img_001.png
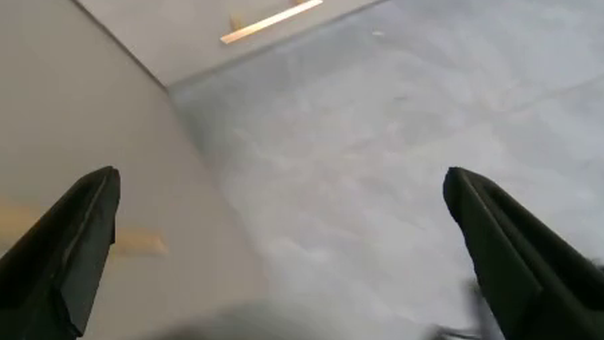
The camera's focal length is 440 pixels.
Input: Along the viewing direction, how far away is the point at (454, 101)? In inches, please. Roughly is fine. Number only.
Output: 31
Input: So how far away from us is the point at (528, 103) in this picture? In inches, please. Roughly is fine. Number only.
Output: 30
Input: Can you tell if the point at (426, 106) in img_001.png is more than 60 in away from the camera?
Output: No.
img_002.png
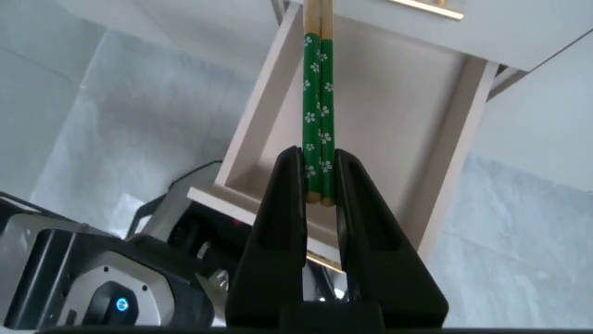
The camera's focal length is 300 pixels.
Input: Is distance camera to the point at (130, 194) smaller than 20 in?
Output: No.
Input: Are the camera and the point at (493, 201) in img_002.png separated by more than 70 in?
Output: No.
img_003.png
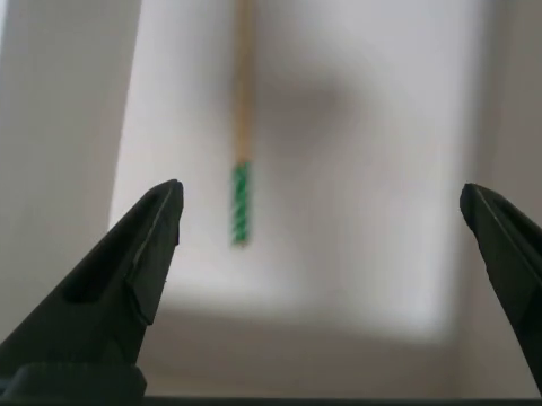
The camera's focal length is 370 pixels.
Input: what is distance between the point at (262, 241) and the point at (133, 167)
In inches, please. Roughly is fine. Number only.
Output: 6
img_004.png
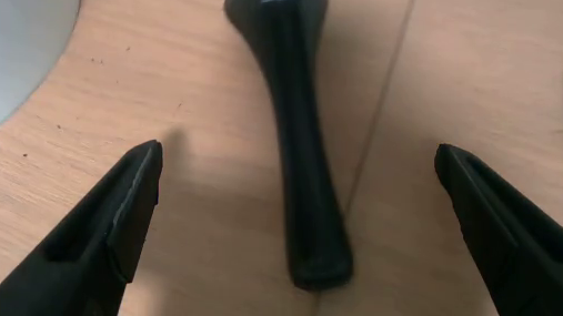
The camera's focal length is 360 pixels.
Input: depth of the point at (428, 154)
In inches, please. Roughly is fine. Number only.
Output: 6
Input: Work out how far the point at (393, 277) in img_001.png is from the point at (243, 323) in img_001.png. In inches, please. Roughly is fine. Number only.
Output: 10
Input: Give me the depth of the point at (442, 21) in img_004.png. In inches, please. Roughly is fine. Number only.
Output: 7
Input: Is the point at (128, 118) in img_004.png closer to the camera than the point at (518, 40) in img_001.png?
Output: Yes.
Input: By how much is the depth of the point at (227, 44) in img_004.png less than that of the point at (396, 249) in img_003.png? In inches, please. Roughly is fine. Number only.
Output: 6
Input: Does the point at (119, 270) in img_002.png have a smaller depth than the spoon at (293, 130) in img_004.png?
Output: No.
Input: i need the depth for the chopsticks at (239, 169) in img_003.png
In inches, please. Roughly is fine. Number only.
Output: 14
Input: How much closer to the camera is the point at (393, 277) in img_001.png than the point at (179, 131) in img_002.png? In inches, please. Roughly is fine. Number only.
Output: 14
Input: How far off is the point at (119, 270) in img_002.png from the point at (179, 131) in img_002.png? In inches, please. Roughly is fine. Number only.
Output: 29
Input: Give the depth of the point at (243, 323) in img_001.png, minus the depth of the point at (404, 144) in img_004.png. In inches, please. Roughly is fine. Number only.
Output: 23
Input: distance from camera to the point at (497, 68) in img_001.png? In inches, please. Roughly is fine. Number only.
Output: 31
